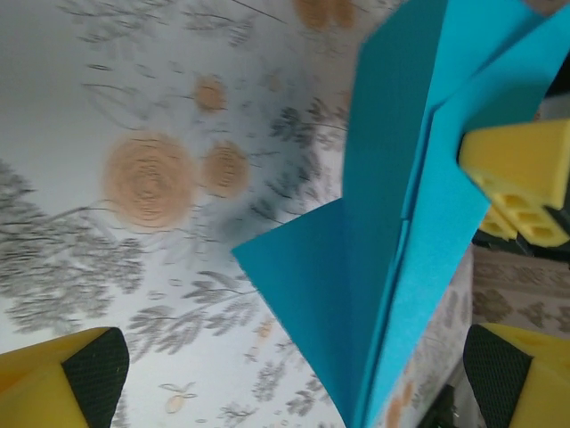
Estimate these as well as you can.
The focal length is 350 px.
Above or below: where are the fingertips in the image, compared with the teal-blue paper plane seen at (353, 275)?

The fingertips appear below the teal-blue paper plane seen at (353, 275) in the image.

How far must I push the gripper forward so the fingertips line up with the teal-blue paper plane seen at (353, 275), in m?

Approximately 0.058 meters.

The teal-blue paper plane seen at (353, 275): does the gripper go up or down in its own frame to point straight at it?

It's down in the gripper's frame.

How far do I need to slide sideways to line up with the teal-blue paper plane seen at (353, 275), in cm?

2.7 centimeters to the right, more or less.

